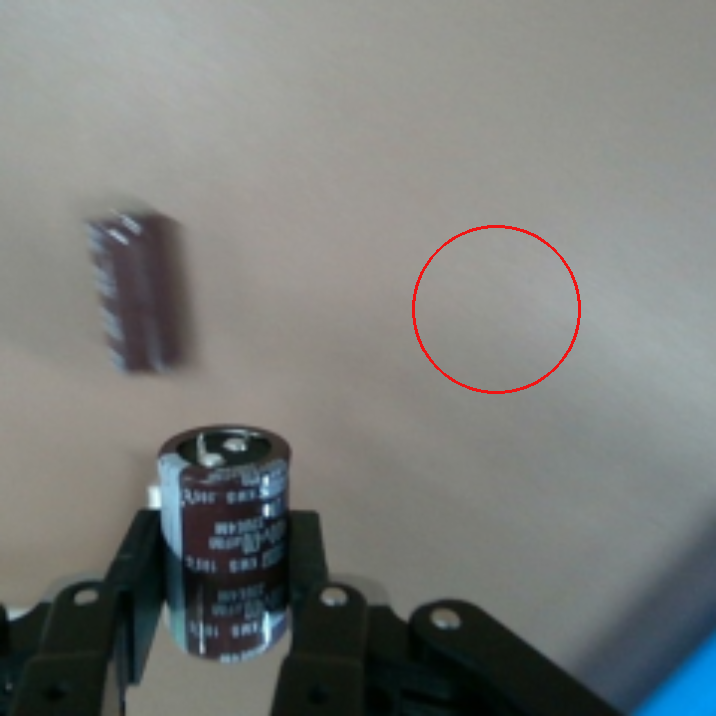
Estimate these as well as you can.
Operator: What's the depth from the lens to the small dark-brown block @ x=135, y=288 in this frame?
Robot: 25 centimeters
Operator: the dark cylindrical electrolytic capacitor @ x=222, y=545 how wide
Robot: 3 centimeters
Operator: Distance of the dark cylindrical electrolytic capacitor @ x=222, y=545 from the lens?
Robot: 14 centimeters
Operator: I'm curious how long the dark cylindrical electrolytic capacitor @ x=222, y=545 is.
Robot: 5 centimeters
